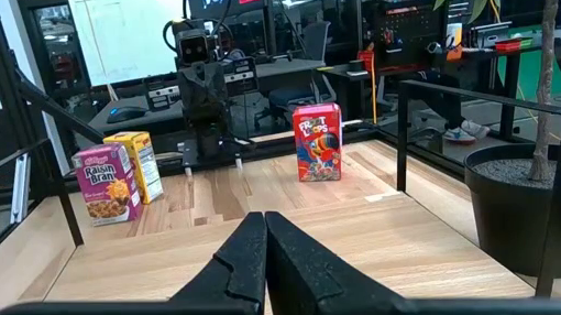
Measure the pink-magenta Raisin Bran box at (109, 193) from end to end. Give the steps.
Physical span: about 12.6 cm
Opposite edges: (96, 145), (118, 222)
Span in the image = sqrt((118 - 96)^2 + (222 - 145)^2) = 80 px
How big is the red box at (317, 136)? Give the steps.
Physical span: about 12.8 cm
Opposite edges: (316, 105), (319, 180)
Span in the image = sqrt((319 - 316)^2 + (180 - 105)^2) = 75 px
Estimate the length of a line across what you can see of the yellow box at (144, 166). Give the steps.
Physical span: about 13.0 cm
Opposite edges: (123, 133), (161, 193)
Span in the image = sqrt((161 - 123)^2 + (193 - 133)^2) = 71 px
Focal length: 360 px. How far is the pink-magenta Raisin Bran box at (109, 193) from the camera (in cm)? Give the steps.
Distance = focal length * physical span / span in the image = 360 * 12.6 / 80 = 56.7 cm
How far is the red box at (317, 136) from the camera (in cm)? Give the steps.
Distance = focal length * physical span / span in the image = 360 * 12.8 / 75 = 61.4 cm
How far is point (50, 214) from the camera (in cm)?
66.3
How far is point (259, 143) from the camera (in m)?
0.832
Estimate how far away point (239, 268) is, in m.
0.069
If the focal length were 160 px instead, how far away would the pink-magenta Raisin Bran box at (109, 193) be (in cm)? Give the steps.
Distance = focal length * physical span / span in the image = 160 * 12.6 / 80 = 25.2 cm
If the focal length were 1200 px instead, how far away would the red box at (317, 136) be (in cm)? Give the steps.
Distance = focal length * physical span / span in the image = 1200 * 12.8 / 75 = 204.8 cm
